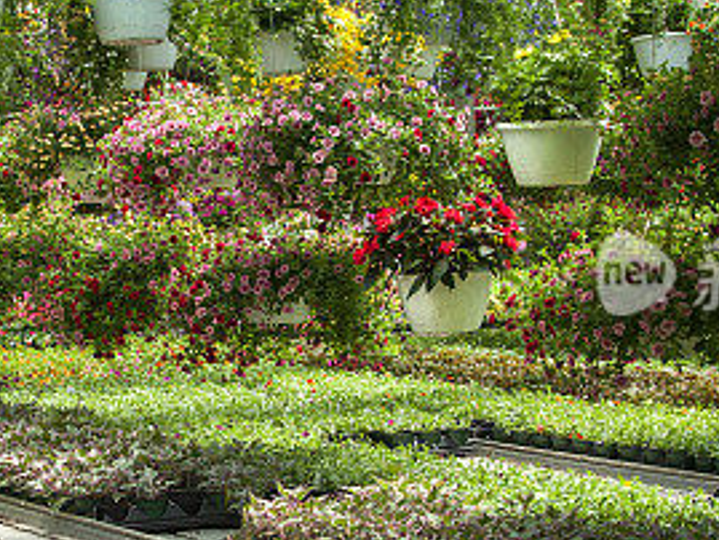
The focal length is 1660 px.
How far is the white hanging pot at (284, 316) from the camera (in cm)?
728.7
